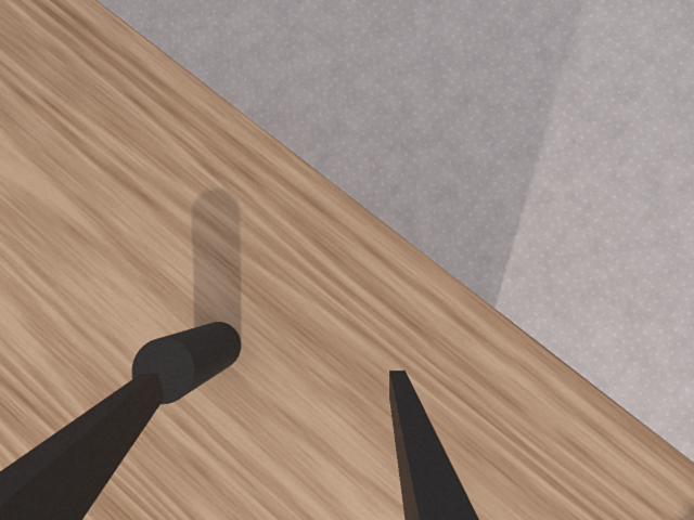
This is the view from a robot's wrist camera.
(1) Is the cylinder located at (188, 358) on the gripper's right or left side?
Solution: Left.
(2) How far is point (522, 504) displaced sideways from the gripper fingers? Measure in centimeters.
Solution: 16.8 centimeters right.
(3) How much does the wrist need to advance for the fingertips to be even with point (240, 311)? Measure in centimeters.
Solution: 14.5 centimeters.
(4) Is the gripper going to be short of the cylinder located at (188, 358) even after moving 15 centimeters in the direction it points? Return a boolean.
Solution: False
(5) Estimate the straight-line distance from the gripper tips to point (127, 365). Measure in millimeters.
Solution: 236 millimeters.
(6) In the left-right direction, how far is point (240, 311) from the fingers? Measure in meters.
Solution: 0.070 meters left.
